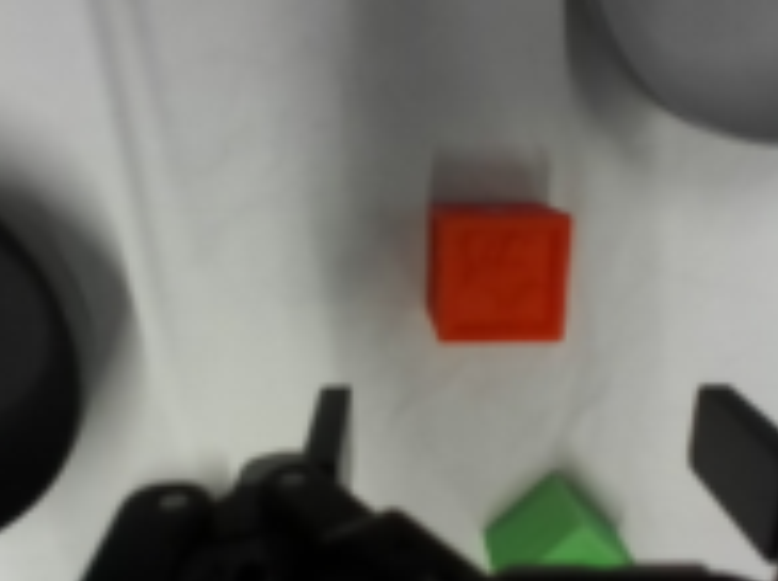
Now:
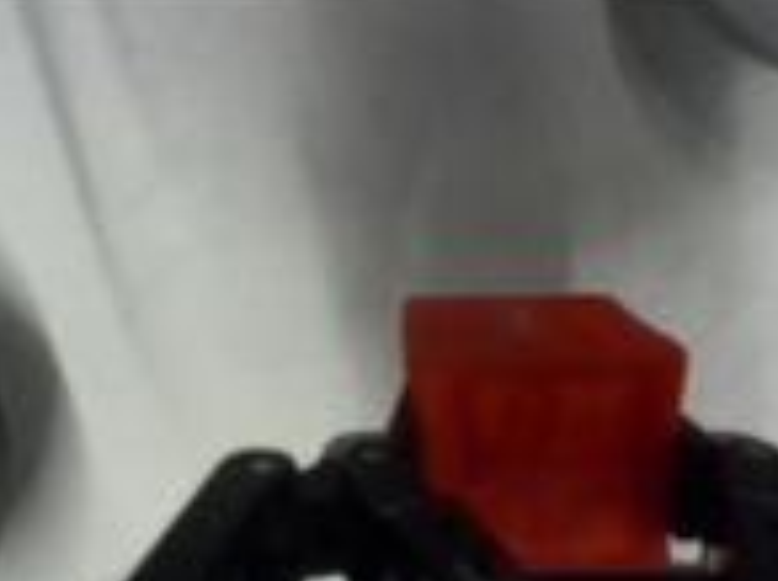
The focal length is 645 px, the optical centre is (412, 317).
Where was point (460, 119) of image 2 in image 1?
[458, 128]
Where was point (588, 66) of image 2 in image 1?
[552, 98]
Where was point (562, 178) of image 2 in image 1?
[528, 177]
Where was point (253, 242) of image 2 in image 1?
[295, 206]
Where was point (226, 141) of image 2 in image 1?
[282, 128]
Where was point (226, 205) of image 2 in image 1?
[277, 176]
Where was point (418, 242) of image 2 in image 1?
[420, 215]
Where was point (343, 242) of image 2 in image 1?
[364, 211]
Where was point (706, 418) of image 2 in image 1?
[617, 360]
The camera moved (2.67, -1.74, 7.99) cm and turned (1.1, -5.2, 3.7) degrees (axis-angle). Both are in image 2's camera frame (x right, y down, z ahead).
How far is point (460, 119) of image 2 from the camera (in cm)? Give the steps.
Match in image 1: (458, 128)
Lens distortion: small
Corrected for the turn = (458, 128) rotated by (-1.1, 5.2, -3.7) degrees = (505, 135)
Parallax in x = 505 - 460 = 45 px
Pixels from centre = 505 - 412 = 93 px
Depth = (focal length · move right - pixels from centre · move ahead) / parallax = (645 · 2.67 - 93 · 7.99) / 45 = (1722.15 - 743.07) / 45 = 979.08 / 45 = 21.8 cm
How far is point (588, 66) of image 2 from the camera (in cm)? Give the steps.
Match in image 1: (552, 98)
Lens distortion: small
Corrected for the turn = (552, 98) rotated by (-1.1, 5.2, -3.7) degrees = (599, 96)
Parallax in y = 96 - 66 = 30 px
Pixels from centre = 96 - 317 = -221 px
Depth = (focal length · move down - pixels from centre · move ahead) / parallax = (645 · (-1.74) - (-221) · 7.99) / 30 = (-1122.3 - (-1765.79)) / 30 = 643.49 / 30 = 21.4 cm
